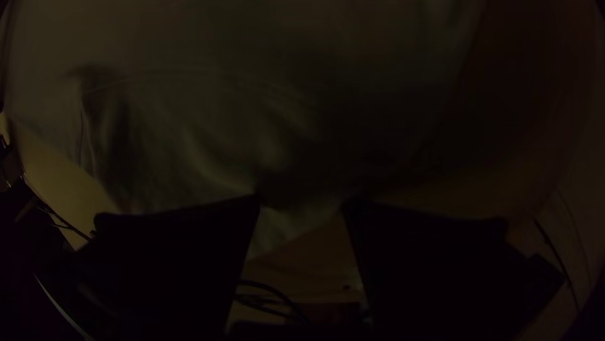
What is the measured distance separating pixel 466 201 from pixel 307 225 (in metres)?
0.115

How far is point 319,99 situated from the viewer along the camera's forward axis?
0.275ft

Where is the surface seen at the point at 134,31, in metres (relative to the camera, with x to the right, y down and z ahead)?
(-0.074, -0.050, 0.065)

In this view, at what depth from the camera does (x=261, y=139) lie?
9.3cm

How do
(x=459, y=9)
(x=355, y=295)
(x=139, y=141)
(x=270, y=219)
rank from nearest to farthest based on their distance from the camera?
(x=459, y=9)
(x=139, y=141)
(x=270, y=219)
(x=355, y=295)

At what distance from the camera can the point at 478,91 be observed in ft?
0.261

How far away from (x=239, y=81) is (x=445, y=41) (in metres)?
0.088

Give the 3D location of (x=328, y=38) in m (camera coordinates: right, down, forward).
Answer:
(0.010, -0.038, 0.072)

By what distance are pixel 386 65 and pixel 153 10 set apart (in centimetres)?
9.9

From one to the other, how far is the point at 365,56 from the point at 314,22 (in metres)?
0.023

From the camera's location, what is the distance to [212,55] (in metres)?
0.074

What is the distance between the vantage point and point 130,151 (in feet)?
0.315

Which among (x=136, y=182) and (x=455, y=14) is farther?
(x=136, y=182)

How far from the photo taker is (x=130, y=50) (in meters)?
0.069

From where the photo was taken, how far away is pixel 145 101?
0.082 metres

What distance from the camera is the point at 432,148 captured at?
0.096m

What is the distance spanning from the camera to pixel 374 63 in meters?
0.076

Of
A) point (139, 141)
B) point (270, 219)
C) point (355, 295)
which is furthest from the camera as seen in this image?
point (355, 295)

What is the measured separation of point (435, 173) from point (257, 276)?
0.525 ft

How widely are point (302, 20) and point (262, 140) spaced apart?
5.2cm

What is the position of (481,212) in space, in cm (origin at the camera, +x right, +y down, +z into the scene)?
(15.1, 5.7, 12.7)

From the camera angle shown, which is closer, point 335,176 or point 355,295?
point 335,176
